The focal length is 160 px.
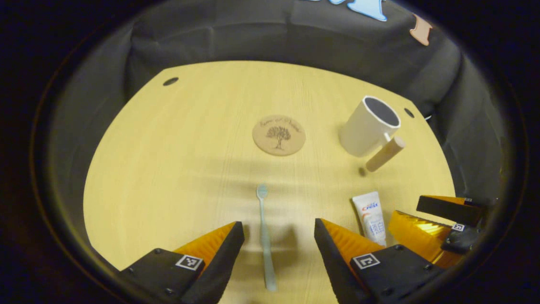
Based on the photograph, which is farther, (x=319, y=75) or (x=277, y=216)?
(x=319, y=75)

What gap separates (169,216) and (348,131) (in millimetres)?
339

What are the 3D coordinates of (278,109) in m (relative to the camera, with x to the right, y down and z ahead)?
(0.018, -0.103, 0.314)

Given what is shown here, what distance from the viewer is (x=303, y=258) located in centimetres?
15.8

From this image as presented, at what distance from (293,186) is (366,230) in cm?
14.8

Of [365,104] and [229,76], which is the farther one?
[229,76]

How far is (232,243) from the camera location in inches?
4.13

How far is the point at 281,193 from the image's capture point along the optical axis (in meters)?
0.21

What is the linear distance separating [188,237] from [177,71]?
2.029 feet

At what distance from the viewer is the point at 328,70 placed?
539 millimetres

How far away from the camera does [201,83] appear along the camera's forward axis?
0.37 metres

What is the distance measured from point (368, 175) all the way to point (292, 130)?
17.5 centimetres

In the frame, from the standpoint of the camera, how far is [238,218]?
188 mm

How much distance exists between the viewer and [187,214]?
0.18m

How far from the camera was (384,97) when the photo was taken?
437 mm

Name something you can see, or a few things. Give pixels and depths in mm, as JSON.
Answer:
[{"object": "pale green toothbrush", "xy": [265, 236], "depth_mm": 172}, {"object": "cup", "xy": [369, 126], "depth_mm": 200}, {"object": "round cork coaster", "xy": [279, 135], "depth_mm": 270}, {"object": "wooden desktop", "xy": [174, 165], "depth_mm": 224}]

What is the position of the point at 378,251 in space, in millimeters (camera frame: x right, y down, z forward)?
(70, 72, 59)

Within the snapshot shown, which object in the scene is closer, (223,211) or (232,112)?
(223,211)
